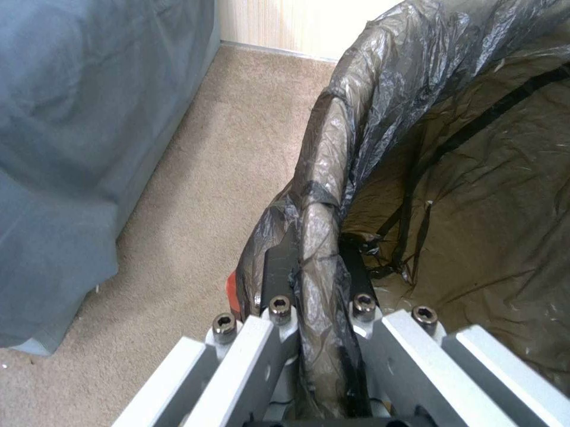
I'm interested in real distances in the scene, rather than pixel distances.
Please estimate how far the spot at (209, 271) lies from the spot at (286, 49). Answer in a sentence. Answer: I get 63.8 cm.
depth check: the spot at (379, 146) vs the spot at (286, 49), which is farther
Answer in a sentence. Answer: I'd go with the spot at (286, 49).
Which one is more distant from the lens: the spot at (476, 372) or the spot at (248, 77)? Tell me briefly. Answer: The spot at (248, 77), by depth.
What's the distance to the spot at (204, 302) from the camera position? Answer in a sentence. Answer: It's 49.2 cm away.
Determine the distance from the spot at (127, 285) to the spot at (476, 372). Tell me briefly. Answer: 54.0 cm
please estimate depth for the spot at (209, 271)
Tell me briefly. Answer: 52.3 cm from the camera.
